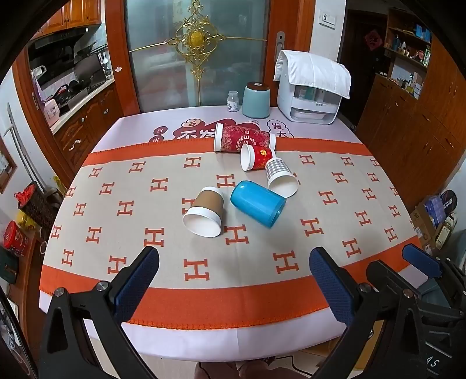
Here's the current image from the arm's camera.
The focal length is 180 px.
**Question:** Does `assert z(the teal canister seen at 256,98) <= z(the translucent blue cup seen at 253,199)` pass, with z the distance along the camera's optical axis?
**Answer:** no

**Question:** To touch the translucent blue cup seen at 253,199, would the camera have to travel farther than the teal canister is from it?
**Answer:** no

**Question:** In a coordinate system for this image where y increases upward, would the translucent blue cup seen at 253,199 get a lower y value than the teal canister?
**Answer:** yes

